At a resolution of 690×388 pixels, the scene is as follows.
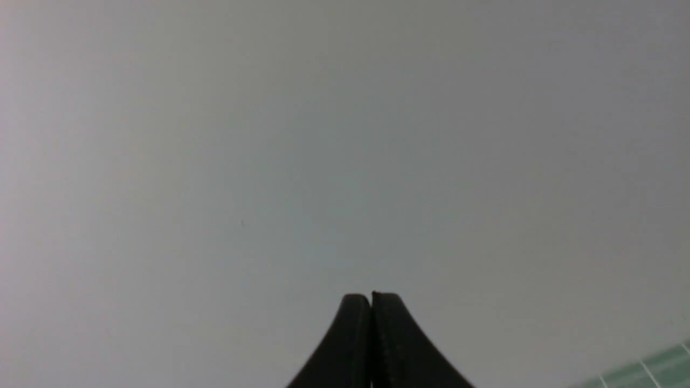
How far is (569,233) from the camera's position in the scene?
0.47 m

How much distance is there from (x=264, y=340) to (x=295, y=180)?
0.17m

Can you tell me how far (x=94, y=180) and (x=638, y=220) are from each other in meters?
0.50

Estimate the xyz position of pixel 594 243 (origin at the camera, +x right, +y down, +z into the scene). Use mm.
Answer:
(241, 44, 475)

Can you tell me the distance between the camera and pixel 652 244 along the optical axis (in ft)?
1.57

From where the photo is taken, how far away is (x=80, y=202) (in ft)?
1.42

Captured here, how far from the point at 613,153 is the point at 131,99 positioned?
1.381 ft

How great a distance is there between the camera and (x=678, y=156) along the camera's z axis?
1.467 feet

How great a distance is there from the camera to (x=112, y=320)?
1.566 ft

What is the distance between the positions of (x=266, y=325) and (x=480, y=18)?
343 millimetres

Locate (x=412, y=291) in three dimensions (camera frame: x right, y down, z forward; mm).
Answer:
(67, 92, 484)

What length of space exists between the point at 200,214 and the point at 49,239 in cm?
13.8

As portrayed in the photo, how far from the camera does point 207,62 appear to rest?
39.7 centimetres

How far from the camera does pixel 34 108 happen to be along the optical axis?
40.2 cm

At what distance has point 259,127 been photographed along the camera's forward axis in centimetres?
41.7

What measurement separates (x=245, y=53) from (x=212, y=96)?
0.04 m

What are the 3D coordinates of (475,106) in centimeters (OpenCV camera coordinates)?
(11.2, -7.9, 42.1)

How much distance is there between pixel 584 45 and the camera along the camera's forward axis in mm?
409
